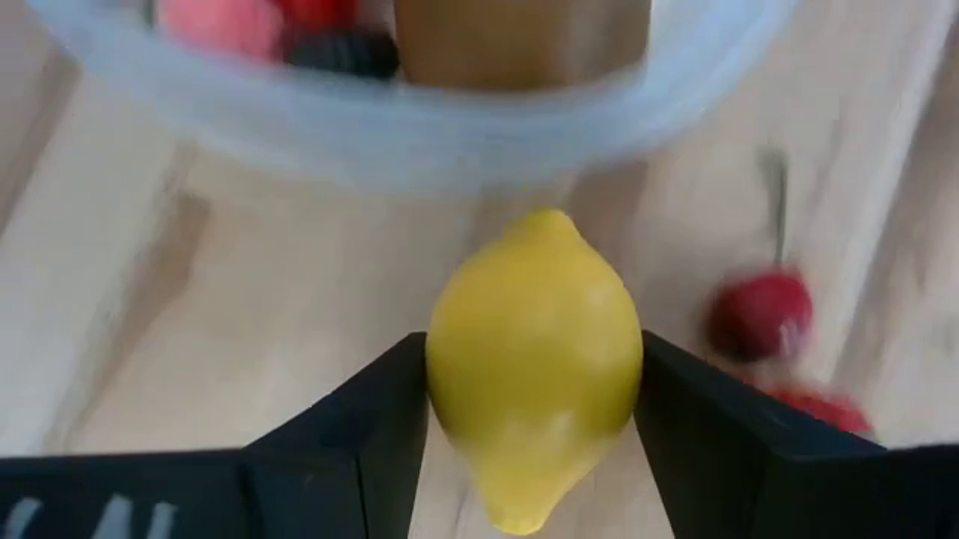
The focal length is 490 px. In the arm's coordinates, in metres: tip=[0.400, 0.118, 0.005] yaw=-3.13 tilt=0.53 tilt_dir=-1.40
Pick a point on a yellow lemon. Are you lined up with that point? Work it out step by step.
Yellow lemon: at (534, 360)
Spot straight below the gripper: (535, 355)
Offset right in the image ≈ 0.000 m
Offset up in the image ≈ 0.000 m
Image right, in the arm's axes = (cos(yaw), sin(yaw)) = (cos(-3.13), sin(-3.13)) = (-1.000, -0.012)
Image up, in the arm's axes = (-sin(yaw), cos(yaw)) = (0.012, -1.000)
Move = offset right × image right + offset up × image up = 0.000 × (-1.000, -0.012) + 0.000 × (0.012, -1.000) = (0.000, 0.000) m
Target = tip + move = (0.400, 0.118) + (0.000, 0.000) = (0.400, 0.118) m
Length of the move = √(0.000² + 0.000²) = 0.000 m
Lined up (within 0.02 m)? 0.000 < 0.02, so yes
